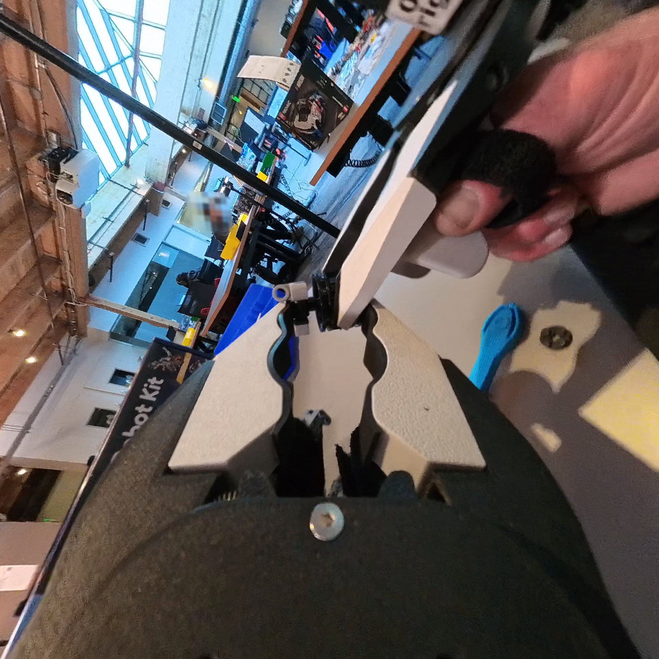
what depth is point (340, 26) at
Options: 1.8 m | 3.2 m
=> 1.8 m
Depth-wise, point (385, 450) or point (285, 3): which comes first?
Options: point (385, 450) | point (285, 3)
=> point (385, 450)
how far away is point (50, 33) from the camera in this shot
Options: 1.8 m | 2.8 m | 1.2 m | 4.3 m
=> 2.8 m
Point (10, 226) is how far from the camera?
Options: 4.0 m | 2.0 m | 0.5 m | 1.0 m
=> 4.0 m
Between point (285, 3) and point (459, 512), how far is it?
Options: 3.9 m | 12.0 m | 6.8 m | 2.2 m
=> 6.8 m
